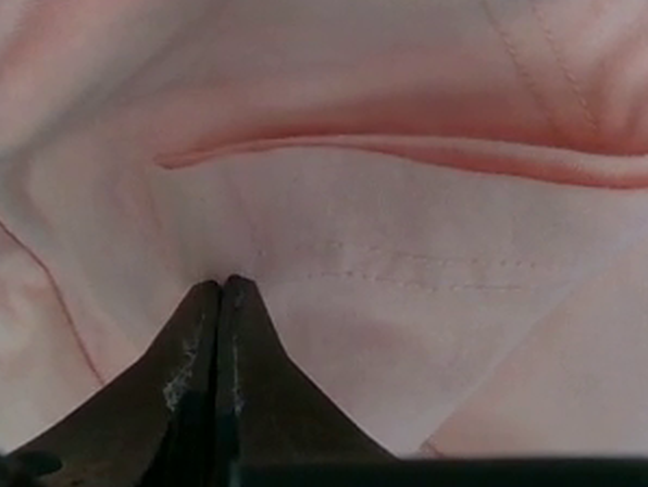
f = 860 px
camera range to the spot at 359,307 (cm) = 16.6
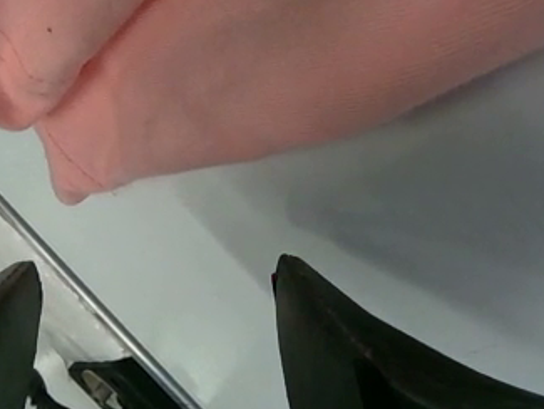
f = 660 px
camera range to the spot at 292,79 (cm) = 11.5
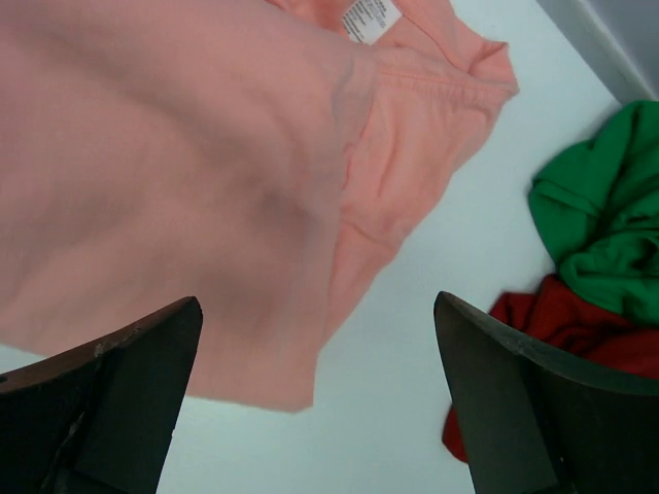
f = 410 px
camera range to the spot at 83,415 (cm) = 7.9
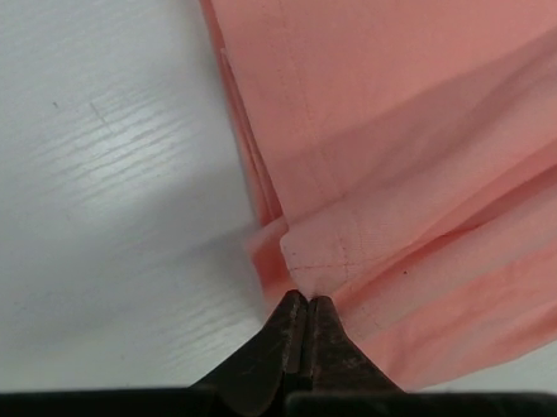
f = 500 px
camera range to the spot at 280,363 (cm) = 9.0
